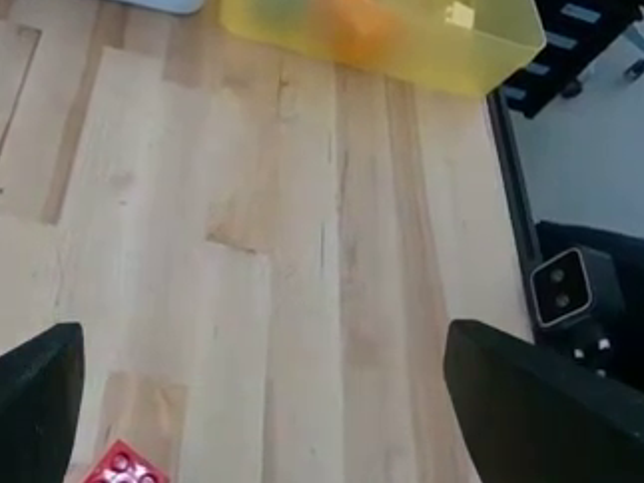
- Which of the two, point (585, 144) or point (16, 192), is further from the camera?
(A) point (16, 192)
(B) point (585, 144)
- (B) point (585, 144)
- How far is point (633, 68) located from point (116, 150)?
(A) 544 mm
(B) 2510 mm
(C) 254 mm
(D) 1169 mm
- (B) 2510 mm
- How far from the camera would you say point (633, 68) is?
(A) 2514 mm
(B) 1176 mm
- (A) 2514 mm
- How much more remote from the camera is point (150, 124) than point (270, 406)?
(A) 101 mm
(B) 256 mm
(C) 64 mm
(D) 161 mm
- (C) 64 mm
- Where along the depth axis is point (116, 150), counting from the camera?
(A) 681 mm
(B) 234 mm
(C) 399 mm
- (C) 399 mm
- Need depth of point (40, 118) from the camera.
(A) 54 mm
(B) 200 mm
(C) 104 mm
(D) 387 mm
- (D) 387 mm
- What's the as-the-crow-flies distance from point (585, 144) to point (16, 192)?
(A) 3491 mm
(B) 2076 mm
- (B) 2076 mm
